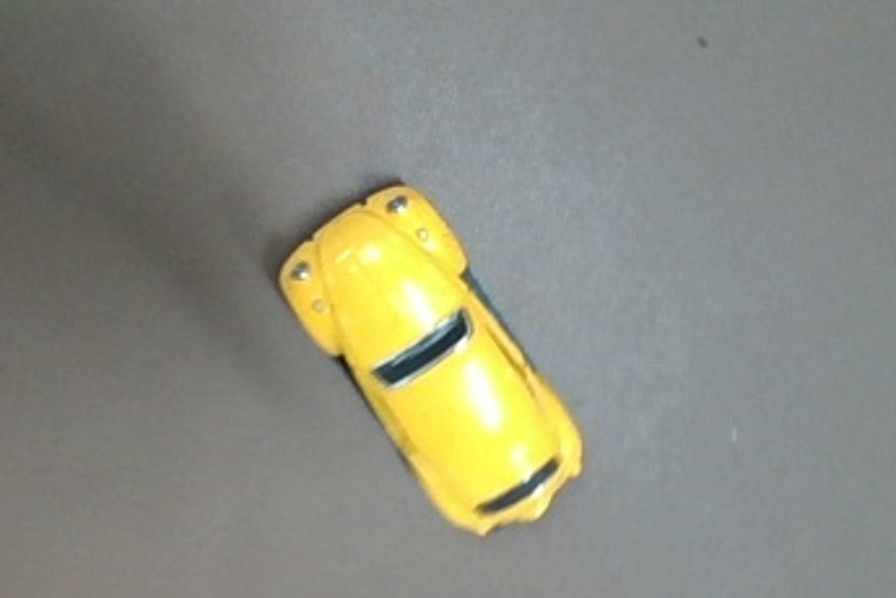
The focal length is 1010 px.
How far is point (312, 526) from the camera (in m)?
0.30
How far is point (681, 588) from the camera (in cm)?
31.7
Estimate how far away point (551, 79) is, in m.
0.27
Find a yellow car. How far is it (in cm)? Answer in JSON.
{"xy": [380, 289], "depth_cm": 24.4}
